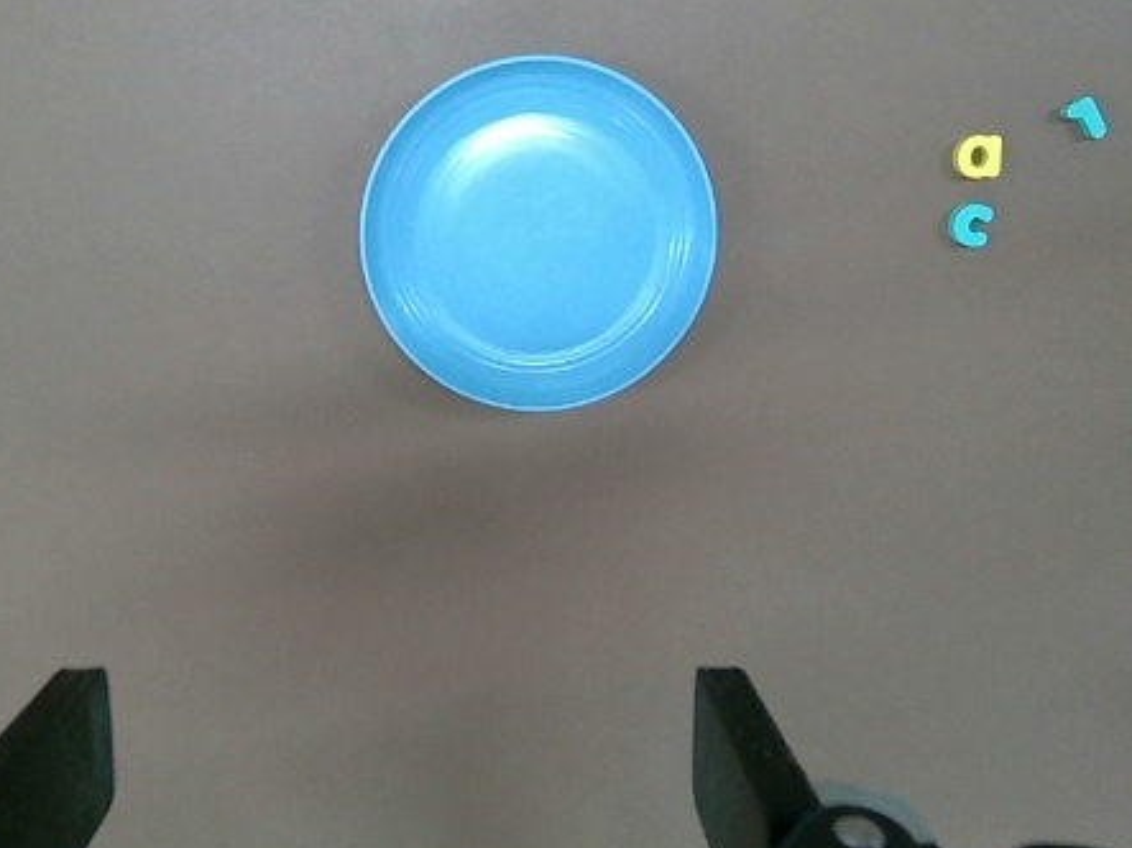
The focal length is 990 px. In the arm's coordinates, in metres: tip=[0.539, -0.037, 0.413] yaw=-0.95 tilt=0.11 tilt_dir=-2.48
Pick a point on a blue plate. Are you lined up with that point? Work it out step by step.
Blue plate: pixel (537, 238)
Spot straight below the gripper: (446, 279)
Offset right in the picture ≈ 0.052 m
Offset up in the picture ≈ 0.022 m
Picture right, in the arm's axes = (cos(yaw), sin(yaw)) = (cos(-0.95), sin(-0.95)) = (0.582, -0.813)
Picture up, in the arm's axes = (-sin(yaw), cos(yaw)) = (0.813, 0.582)
Move = offset right × picture right + offset up × picture up = 0.052 × (0.582, -0.813) + 0.022 × (0.813, 0.582) = (0.048, -0.029) m
New position = tip + move = (0.539, -0.037) + (0.048, -0.029) = (0.587, -0.066) m
Length of the move = √(0.048² + (-0.029)²) = 0.056 m
Lined up (within 0.02 m)? 0.056 ≥ 0.02, so no
